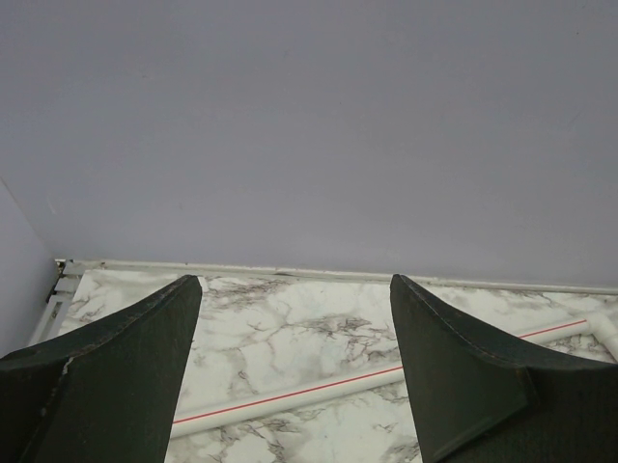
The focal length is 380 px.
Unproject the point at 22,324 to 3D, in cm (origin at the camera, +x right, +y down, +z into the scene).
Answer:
(-39.6, 12.1, 51.1)

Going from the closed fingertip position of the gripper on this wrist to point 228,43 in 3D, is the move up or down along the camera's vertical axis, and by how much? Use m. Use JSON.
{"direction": "up", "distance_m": 0.193}

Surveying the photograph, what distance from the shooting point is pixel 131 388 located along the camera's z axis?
91 mm

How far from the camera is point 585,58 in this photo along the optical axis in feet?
1.155

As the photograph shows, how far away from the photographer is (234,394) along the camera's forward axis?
0.480 meters

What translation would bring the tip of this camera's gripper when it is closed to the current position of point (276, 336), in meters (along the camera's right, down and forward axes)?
(-0.044, 0.123, 0.389)

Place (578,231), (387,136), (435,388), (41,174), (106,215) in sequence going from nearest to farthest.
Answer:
(435,388) < (387,136) < (41,174) < (106,215) < (578,231)

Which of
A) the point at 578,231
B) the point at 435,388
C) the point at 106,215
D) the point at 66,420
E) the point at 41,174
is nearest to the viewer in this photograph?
the point at 66,420

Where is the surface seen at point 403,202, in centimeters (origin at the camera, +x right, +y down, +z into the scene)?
(12.0, -4.5, 49.9)

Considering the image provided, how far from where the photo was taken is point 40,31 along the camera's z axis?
33.0 cm

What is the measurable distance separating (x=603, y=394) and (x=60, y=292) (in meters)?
0.655

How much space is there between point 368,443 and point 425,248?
0.282 m

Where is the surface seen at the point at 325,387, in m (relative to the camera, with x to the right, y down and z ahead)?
(0.018, 0.196, 0.490)

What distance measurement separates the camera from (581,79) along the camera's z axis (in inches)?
14.49

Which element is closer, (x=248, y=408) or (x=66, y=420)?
(x=66, y=420)

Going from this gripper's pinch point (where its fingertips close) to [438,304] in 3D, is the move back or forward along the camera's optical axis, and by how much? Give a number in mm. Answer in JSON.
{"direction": "back", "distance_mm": 39}

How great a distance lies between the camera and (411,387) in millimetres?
120

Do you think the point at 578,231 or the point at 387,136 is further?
the point at 578,231

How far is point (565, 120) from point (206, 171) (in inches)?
16.04

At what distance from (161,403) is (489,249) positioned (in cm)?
56.8

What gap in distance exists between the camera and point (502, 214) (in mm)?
519

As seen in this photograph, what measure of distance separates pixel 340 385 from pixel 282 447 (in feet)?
0.338

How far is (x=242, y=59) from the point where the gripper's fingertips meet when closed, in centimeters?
28.0

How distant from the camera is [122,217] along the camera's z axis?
520 millimetres

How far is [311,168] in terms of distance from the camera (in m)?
0.454

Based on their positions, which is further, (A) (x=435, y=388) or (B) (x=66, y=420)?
(A) (x=435, y=388)

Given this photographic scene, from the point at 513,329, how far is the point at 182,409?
1.644 ft
